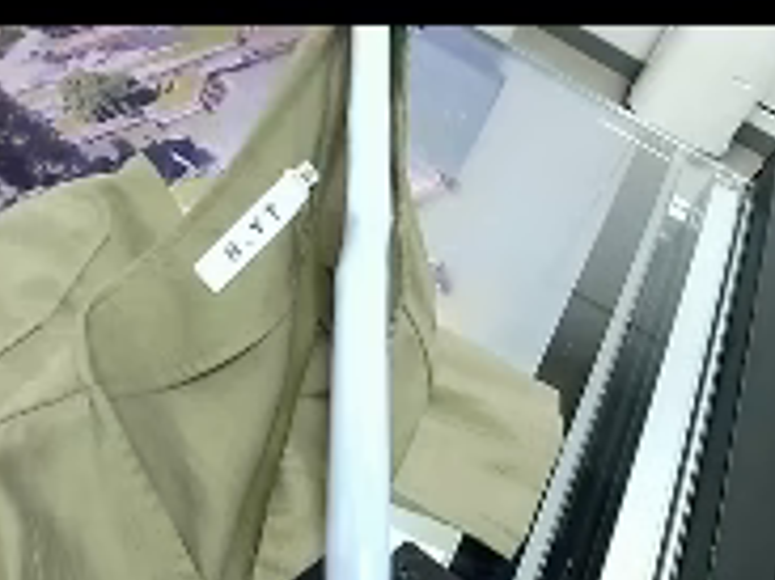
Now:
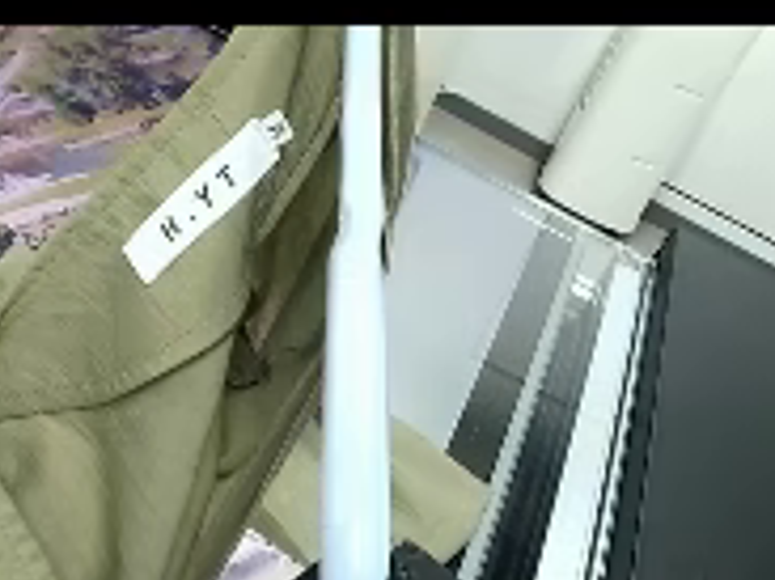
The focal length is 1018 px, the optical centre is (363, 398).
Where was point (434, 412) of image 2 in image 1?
[526, 328]
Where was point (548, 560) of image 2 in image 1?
[638, 476]
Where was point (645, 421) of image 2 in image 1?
[740, 343]
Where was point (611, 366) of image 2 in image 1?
[706, 287]
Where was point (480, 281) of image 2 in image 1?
[575, 199]
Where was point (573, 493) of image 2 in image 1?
[665, 412]
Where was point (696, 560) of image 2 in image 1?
out of view
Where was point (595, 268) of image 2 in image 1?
[692, 188]
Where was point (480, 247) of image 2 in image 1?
[575, 164]
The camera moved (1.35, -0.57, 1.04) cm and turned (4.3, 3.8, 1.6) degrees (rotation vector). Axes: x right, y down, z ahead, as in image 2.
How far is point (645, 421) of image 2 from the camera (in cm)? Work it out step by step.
Same point in image 1: (740, 343)
Lens distortion: small
Without the rotation = (740, 343) rotated by (-4.3, -3.8, -1.6) degrees = (664, 411)
Parallax in x = 664 - 645 = 19 px
Pixels from centre = 664 - 363 = 301 px
Depth = (focal length * move right - pixels from centre * move ahead) / parallax = (1018 * 1.35 - 301 * 1.04) / 19 = (1374.3 - 313.04) / 19 = 1061.26 / 19 = 55.9 cm
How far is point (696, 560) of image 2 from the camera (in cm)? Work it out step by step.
Same point in image 1: out of view, so can't triangulate
Depth by eye: about 49.3 cm
